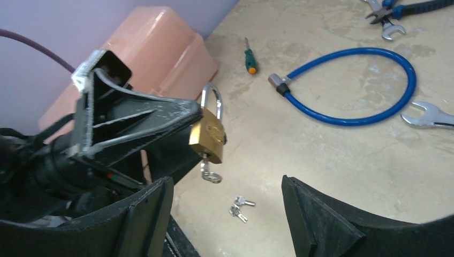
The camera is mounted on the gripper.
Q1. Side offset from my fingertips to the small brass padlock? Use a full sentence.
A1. To line the gripper up with the small brass padlock, it needs to move 1.5 cm to the left.

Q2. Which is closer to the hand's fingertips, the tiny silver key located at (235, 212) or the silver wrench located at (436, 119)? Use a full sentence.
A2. Of the silver wrench located at (436, 119) and the tiny silver key located at (235, 212), the fingertips are closer to the tiny silver key.

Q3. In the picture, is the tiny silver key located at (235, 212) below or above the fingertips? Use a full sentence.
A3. In the picture, the tiny silver key located at (235, 212) is below the fingertips.

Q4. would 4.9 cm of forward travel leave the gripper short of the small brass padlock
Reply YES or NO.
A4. NO

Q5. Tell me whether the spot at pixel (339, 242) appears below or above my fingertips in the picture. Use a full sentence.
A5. The spot at pixel (339, 242) appears below the fingertips in the picture.

